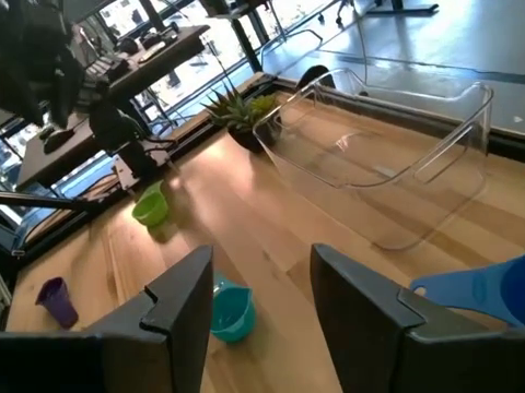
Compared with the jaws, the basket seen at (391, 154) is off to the right.
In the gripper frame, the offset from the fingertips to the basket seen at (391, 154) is 20.8 cm to the right, 6.1 cm down and 38.9 cm forward.
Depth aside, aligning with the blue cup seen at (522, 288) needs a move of 21.2 cm to the right and 10.6 cm down.
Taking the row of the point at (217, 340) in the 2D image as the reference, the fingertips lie above it.
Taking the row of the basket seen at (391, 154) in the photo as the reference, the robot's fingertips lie below it.
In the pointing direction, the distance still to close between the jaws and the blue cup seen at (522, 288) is 13.4 cm.
